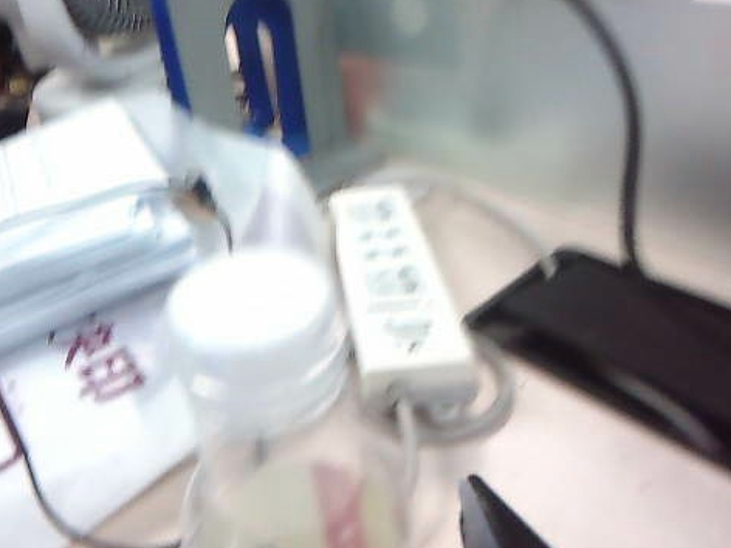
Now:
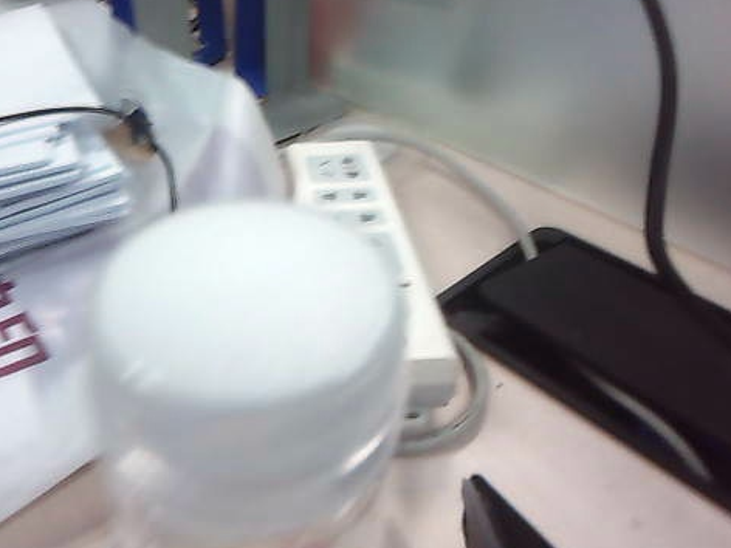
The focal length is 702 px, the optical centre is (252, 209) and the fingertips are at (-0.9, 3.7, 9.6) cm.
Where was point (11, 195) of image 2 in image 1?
[105, 259]
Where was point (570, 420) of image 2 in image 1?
[589, 408]
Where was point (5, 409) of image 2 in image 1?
[115, 422]
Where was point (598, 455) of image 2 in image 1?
[613, 435]
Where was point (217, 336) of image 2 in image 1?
[235, 322]
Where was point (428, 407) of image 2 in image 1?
[458, 401]
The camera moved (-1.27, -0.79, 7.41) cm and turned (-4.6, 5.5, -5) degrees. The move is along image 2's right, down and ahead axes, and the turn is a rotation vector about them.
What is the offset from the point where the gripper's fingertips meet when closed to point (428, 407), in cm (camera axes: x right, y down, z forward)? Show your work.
Match in image 1: (458, 401)
Lens distortion: small
Corrected for the turn = (458, 401) rotated by (4.6, -5.5, 5) degrees = (369, 352)
Disparity in x = 369 − 428 = -59 px
Pixels from centre = 369 − 252 = 117 px
Depth = (focal length × move right − pixels from centre × move ahead) / disparity = (702 × (-1.27) − 117 × 7.41) / (-59) = (-891.54 − 866.97) / (-59) = -1758.51 / (-59) = 29.8 cm
Right of the camera = (x − centre x) × depth / focal length = (428 − 252) × 29.8 / 702 = 7.5 cm
Down from the camera = (y − centre y) × depth / focal length = (407 − 209) × 29.8 / 702 = 8.4 cm
From the fingertips = (right, down, depth) − fingertips = (7.5, 8.4, 29.8) − (-0.9, 3.7, 9.6) = (8.4, 4.7, 20.2) cm
Between the fingers? no
